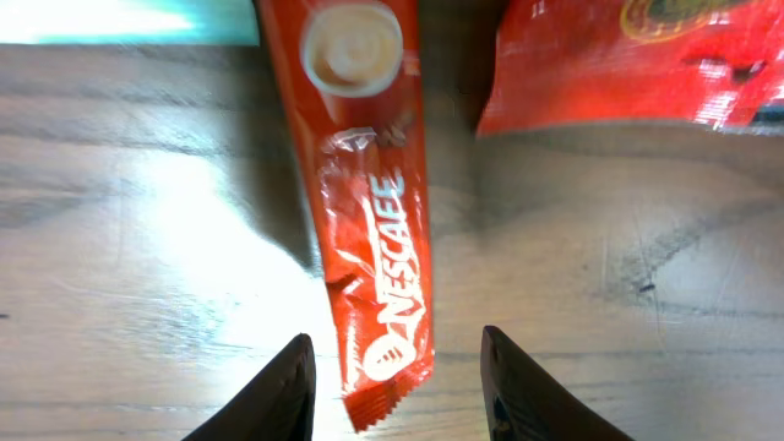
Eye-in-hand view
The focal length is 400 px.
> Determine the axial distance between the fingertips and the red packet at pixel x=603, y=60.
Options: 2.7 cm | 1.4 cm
1.4 cm
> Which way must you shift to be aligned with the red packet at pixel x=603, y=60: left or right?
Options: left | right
right
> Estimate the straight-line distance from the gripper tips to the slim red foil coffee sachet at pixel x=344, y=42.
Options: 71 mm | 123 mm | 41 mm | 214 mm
71 mm
